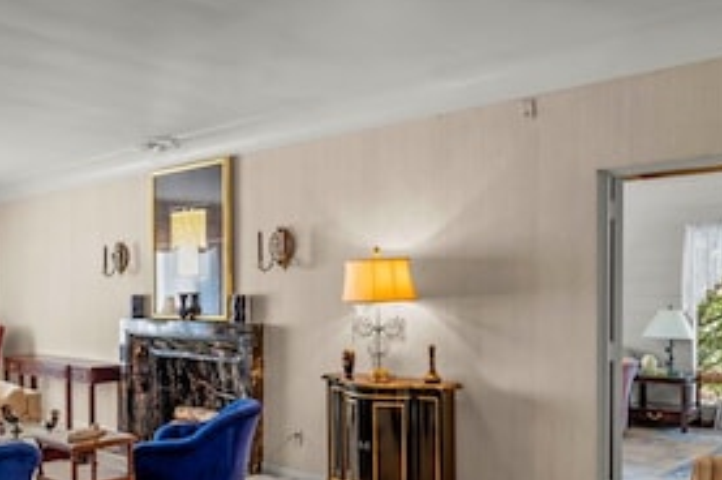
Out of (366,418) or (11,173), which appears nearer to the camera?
(366,418)

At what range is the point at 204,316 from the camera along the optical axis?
255 inches

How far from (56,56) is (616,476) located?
395cm

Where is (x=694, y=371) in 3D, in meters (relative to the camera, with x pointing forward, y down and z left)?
(9.65, 1.53, -3.63)

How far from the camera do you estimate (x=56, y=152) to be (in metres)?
6.83

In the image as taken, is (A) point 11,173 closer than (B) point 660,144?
No

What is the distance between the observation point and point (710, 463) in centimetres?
338

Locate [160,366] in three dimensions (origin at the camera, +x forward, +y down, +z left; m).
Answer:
(6.85, 1.17, 1.87)

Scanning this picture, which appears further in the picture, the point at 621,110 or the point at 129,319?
the point at 129,319

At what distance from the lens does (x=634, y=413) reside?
9384mm

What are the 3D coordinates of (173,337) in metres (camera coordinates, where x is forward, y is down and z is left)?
(6.63, 0.87, 1.68)

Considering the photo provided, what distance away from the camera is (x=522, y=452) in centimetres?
494

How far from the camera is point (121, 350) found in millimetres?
7101

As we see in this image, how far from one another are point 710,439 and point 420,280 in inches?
187

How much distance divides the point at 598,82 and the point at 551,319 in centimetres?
137

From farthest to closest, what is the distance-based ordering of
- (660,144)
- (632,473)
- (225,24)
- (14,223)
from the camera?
(14,223), (632,473), (660,144), (225,24)

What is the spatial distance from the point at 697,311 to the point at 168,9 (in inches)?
318

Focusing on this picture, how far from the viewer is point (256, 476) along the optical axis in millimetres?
6043

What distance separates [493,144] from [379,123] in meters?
0.89

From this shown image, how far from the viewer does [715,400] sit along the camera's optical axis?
9580mm

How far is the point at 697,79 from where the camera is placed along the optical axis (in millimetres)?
4479

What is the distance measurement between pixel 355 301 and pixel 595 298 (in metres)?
1.42

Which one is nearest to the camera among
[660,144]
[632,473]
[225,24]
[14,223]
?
[225,24]
